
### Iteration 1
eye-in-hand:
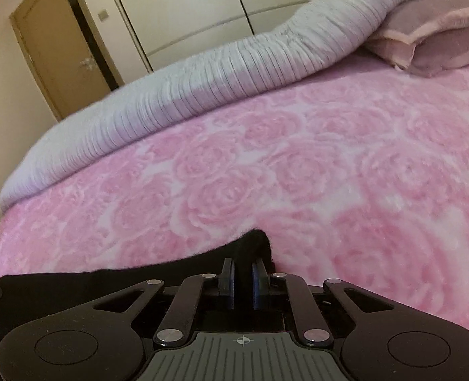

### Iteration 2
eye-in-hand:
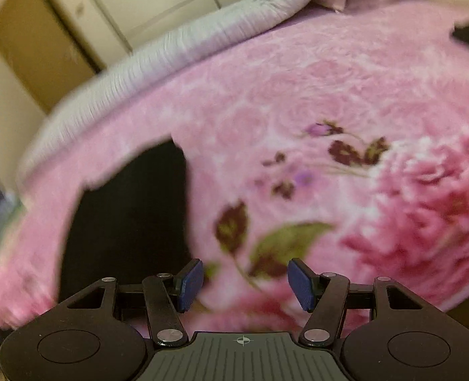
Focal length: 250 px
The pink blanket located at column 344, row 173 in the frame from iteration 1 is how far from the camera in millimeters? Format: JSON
{"estimate_mm": 241}
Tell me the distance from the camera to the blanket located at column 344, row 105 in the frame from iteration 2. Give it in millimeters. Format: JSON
{"estimate_mm": 310}
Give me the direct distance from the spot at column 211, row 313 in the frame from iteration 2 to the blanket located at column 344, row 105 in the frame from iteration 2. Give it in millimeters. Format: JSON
{"estimate_mm": 306}
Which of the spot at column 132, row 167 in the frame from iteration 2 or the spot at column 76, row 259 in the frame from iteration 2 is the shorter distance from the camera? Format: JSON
{"estimate": "spot at column 76, row 259 in the frame from iteration 2"}
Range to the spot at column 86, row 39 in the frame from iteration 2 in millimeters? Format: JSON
{"estimate_mm": 1664}
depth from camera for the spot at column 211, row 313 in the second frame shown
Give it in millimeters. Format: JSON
{"estimate_mm": 208}
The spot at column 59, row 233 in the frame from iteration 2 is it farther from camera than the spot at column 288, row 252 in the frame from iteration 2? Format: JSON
{"estimate": true}
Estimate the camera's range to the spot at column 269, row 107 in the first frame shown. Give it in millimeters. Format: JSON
{"estimate_mm": 432}
